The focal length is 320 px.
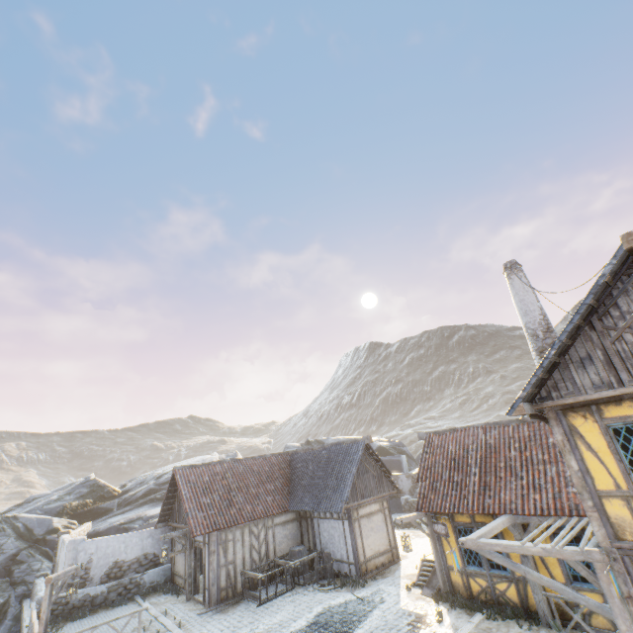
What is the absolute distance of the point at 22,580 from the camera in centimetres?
1981

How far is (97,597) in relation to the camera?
16.2 metres

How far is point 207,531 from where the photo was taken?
1486 centimetres

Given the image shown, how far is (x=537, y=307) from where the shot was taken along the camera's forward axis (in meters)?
12.8

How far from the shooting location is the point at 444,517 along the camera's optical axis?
12461 millimetres

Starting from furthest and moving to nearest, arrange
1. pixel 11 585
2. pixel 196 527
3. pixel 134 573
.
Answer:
pixel 11 585 → pixel 134 573 → pixel 196 527

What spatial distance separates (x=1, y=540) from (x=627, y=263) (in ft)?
118

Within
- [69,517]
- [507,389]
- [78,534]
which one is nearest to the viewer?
[78,534]

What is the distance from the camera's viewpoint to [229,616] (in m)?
13.1

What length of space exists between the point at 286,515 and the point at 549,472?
13.3 meters

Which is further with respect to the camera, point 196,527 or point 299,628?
point 196,527

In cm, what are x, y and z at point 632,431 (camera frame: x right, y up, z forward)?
(677, -247, 678)

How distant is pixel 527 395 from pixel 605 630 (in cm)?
736

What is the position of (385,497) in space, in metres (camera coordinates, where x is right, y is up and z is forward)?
(3.77, -9.91, 17.38)

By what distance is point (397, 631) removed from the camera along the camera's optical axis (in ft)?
33.9

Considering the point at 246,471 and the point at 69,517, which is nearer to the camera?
the point at 246,471

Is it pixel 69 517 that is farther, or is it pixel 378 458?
pixel 69 517

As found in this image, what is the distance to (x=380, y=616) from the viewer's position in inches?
448

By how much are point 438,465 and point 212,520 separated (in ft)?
36.5

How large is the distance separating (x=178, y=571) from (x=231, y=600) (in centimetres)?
488

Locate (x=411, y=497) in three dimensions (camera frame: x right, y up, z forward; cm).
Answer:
(829, -1568, 2750)

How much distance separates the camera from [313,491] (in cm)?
1752

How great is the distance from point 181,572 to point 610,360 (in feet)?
69.8
